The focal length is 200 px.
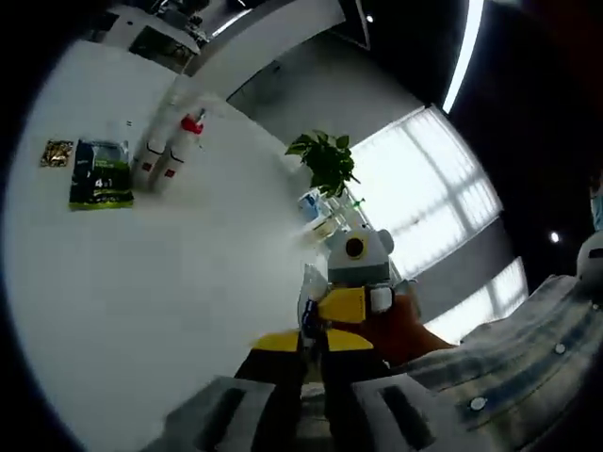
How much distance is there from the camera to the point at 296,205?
0.866 metres

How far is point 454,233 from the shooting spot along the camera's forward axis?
1.967m

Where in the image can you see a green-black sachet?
(101, 174)

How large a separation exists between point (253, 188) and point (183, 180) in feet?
0.913

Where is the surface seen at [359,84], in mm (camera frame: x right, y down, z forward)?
(689, -2163, 2104)

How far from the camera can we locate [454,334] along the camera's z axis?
1978 millimetres

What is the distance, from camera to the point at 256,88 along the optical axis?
2.519 m

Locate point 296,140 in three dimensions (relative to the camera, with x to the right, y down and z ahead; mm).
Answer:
(-75, -528, 982)

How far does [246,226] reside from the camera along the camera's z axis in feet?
1.487

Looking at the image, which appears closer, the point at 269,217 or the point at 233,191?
the point at 233,191

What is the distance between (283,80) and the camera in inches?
94.10

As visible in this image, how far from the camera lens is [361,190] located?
2308mm

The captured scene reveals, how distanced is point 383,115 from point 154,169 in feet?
8.723

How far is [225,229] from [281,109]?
2.790 meters

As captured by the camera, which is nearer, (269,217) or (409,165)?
(269,217)

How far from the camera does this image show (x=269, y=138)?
3.899 feet

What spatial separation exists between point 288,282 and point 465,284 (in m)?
2.560

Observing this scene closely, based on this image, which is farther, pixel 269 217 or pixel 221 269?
pixel 269 217
